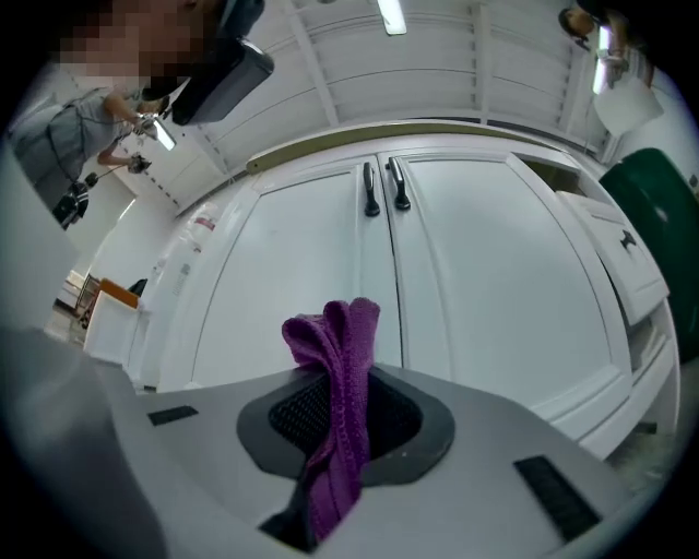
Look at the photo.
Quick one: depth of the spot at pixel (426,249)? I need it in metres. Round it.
Maybe 0.15 m.
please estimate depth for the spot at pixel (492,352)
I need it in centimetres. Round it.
I'd estimate 10 cm.
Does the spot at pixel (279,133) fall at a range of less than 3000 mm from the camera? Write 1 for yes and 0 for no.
1
